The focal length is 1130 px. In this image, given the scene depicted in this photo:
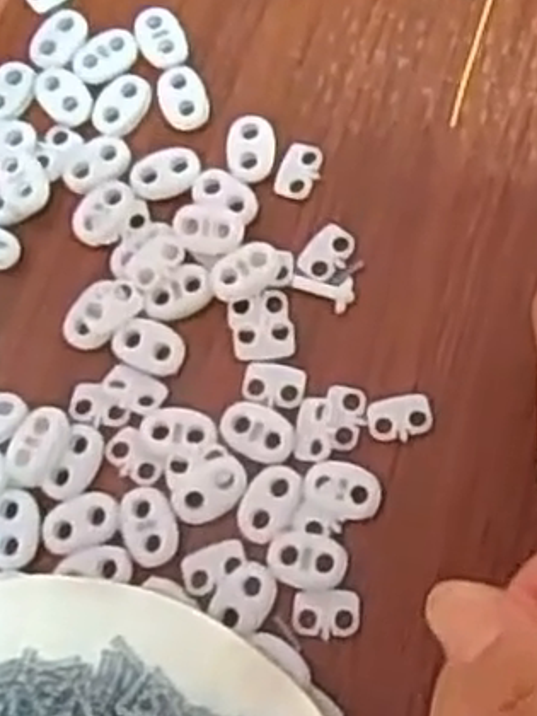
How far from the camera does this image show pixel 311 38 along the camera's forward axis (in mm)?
376

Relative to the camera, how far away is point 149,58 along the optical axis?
375 mm

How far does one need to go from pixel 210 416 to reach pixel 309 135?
0.316 feet

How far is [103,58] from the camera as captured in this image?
1.232 ft

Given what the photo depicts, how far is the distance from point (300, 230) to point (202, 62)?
69mm

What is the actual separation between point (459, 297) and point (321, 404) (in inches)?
2.13

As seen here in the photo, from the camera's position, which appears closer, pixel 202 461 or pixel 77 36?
pixel 202 461

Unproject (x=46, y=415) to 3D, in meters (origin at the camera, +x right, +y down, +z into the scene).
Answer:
(-0.065, 0.016, 0.345)

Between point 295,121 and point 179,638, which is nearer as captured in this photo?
point 179,638

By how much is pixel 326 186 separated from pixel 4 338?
111 millimetres

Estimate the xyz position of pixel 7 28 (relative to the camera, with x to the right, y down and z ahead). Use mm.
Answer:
(-89, -112, 385)

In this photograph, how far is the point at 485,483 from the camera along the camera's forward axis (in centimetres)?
33.1

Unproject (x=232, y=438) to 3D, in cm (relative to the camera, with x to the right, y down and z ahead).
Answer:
(-1.0, 2.3, 34.1)

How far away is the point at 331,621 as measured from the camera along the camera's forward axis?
12.96 inches

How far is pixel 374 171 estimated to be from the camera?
0.36m

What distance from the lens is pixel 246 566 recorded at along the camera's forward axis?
1.096 feet

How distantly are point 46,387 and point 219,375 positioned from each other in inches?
2.09

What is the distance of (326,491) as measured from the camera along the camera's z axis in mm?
335

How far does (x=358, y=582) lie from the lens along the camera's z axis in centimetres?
33.1

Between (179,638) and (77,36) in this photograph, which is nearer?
(179,638)

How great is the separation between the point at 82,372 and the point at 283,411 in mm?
64
